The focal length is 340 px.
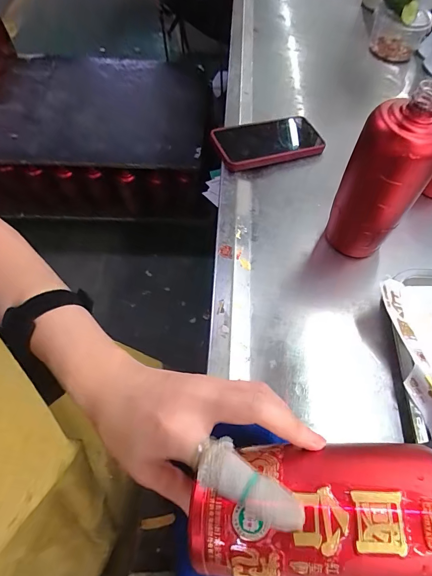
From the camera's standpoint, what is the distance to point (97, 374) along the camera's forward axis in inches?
10.41

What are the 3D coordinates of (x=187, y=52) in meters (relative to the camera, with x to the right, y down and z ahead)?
(-0.119, -1.077, 1.717)

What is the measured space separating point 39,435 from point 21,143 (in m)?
1.247

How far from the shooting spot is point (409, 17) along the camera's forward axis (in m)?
0.690

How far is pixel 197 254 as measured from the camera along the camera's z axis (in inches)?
50.43

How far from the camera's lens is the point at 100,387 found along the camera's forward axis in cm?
25.8

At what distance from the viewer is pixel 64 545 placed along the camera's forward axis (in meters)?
0.280

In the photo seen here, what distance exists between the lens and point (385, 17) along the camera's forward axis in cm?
73.1

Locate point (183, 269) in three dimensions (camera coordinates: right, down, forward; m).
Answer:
(-0.108, -0.060, 1.254)

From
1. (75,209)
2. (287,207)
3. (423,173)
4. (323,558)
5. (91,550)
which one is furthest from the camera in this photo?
(75,209)

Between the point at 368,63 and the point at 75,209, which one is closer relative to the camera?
the point at 368,63

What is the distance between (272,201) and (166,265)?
83.2 centimetres

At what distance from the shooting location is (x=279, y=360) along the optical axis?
1.188 feet

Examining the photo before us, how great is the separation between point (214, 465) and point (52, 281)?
0.801 feet

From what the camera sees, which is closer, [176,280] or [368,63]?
[368,63]

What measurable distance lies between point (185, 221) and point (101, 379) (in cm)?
101.3

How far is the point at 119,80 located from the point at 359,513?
59.95 inches

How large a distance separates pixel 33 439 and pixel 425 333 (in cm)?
38.4

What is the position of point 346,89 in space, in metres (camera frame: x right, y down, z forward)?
(0.317, -0.471, 0.834)

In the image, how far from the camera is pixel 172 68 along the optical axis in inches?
51.40

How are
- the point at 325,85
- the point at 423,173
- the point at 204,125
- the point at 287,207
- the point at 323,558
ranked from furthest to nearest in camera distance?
the point at 204,125 → the point at 325,85 → the point at 287,207 → the point at 423,173 → the point at 323,558

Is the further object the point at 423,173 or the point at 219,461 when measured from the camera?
the point at 423,173

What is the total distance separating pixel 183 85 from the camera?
1217 mm
